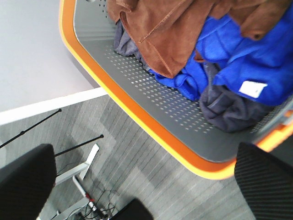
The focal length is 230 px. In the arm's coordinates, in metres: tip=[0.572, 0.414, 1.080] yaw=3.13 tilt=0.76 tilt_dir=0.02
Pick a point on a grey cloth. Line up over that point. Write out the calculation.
Grey cloth: at (229, 110)
Spot straight below the gripper: (274, 76)
Error right in the picture ≈ -0.051 m
Error up in the picture ≈ -0.068 m
Picture right, in the arm's axes = (cos(yaw), sin(yaw)) = (cos(3.13), sin(3.13)) = (-1.000, 0.012)
Picture up, in the arm's axes = (-sin(yaw), cos(yaw)) = (-0.012, -1.000)
Move = error right × picture right + error up × picture up = -0.051 × (-1.000, 0.012) + (-0.068) × (-0.012, -1.000) = (0.052, 0.067) m
New position = tip + move = (0.572, 0.414) + (0.052, 0.067) = (0.624, 0.481) m
Distance to move = √(0.052² + 0.067²) = 0.085 m
Lined up before the move (within 0.02 m)? 0.085 ≥ 0.02, so no
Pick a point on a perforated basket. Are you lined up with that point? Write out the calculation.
Perforated basket: at (151, 98)
Spot straight below the gripper: (274, 76)
Error right in the picture ≈ -0.159 m
Error up in the picture ≈ -0.061 m
Picture right, in the arm's axes = (cos(yaw), sin(yaw)) = (cos(3.13), sin(3.13)) = (-1.000, 0.012)
Picture up, in the arm's axes = (-sin(yaw), cos(yaw)) = (-0.012, -1.000)
Move = error right × picture right + error up × picture up = -0.159 × (-1.000, 0.012) + (-0.061) × (-0.012, -1.000) = (0.160, 0.059) m
New position = tip + move = (0.572, 0.414) + (0.160, 0.059) = (0.732, 0.473) m
Distance to move = √(0.160² + 0.059²) = 0.171 m
Lined up (within 0.02 m)? 0.171 ≥ 0.02, so no
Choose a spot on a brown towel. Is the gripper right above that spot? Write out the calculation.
Brown towel: at (169, 32)
Spot straight below the gripper: (274, 76)
Error right in the picture ≈ -0.158 m
Error up in the picture ≈ 0.041 m
Picture right, in the arm's axes = (cos(yaw), sin(yaw)) = (cos(3.13), sin(3.13)) = (-1.000, 0.012)
Picture up, in the arm's axes = (-sin(yaw), cos(yaw)) = (-0.012, -1.000)
Move = error right × picture right + error up × picture up = -0.158 × (-1.000, 0.012) + 0.041 × (-0.012, -1.000) = (0.158, -0.043) m
New position = tip + move = (0.572, 0.414) + (0.158, -0.043) = (0.730, 0.371) m
Distance to move = √(0.158² + (-0.043)²) = 0.164 m
Lined up (within 0.02 m)? 0.164 ≥ 0.02, so no
